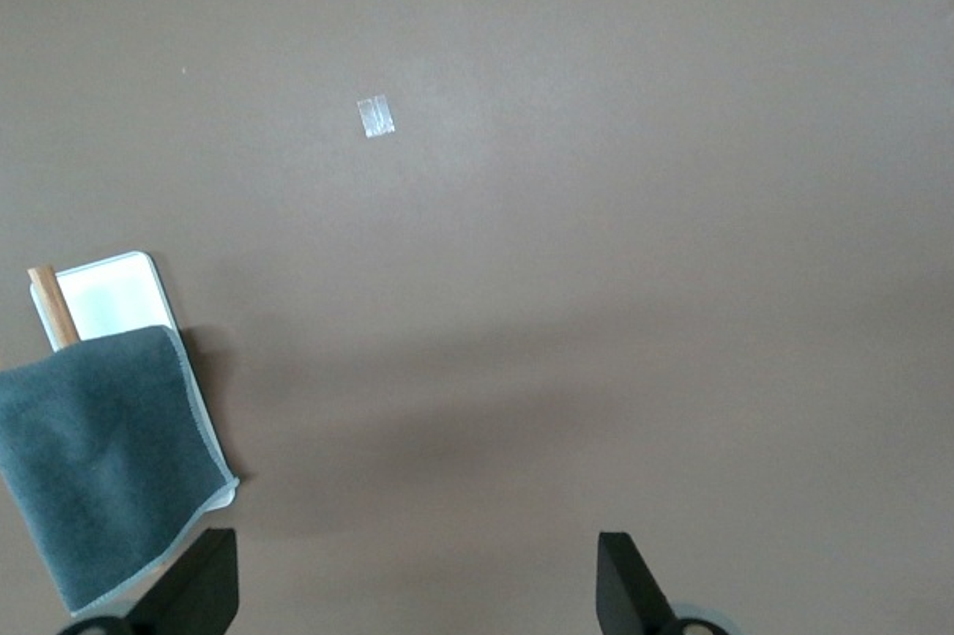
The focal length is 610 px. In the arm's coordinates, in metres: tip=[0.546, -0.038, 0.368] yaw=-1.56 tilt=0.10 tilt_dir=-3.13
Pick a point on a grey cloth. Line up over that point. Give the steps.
Grey cloth: pixel (104, 454)
Where the gripper would land: (447, 300)
Error right in the picture ≈ -0.252 m
Error up in the picture ≈ -0.090 m
Picture right, in the arm's axes = (cos(yaw), sin(yaw)) = (cos(-1.56), sin(-1.56)) = (0.011, -1.000)
Picture up, in the arm's axes = (-sin(yaw), cos(yaw)) = (1.000, 0.011)
Move = error right × picture right + error up × picture up = -0.252 × (0.011, -1.000) + (-0.090) × (1.000, 0.011) = (-0.093, 0.251) m
New position = tip + move = (0.546, -0.038) + (-0.093, 0.251) = (0.453, 0.213) m
Length of the move = √((-0.093)² + 0.251²) = 0.268 m
Lined up already (within 0.02 m)? 0.268 ≥ 0.02, so no
